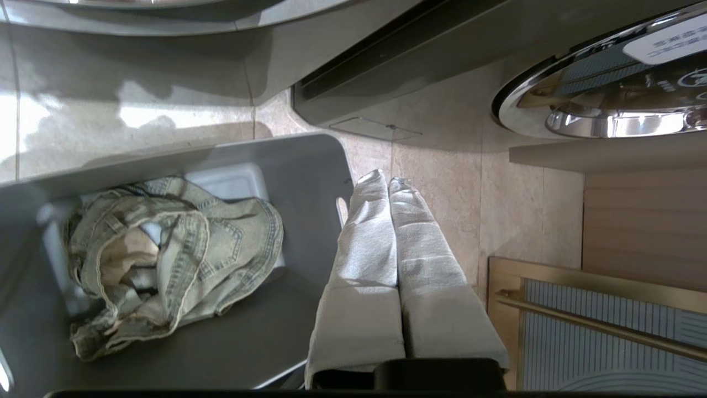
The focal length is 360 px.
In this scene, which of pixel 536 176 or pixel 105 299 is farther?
pixel 536 176

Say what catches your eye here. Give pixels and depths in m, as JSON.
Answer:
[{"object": "basket", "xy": [299, 160], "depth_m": 0.532}, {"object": "clothes", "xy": [165, 249], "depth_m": 0.568}]

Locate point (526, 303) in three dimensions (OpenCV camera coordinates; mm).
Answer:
(443, 252, 920)

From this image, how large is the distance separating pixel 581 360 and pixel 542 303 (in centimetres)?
15.1

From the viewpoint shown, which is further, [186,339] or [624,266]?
[624,266]

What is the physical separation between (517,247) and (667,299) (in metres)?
0.446

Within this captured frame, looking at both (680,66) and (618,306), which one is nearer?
(680,66)

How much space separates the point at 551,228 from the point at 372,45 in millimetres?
1083

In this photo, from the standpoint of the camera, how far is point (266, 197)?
68.0 cm

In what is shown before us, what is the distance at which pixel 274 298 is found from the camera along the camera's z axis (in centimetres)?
64.0

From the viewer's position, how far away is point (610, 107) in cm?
55.5

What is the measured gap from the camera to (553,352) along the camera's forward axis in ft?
3.044

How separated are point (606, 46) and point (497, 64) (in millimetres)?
99

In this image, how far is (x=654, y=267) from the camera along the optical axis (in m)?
1.169

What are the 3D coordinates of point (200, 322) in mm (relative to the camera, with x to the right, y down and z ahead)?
(-252, 193, 589)

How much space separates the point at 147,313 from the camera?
0.543 m

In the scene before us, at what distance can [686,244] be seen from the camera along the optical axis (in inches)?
43.52

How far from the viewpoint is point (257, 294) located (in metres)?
0.655
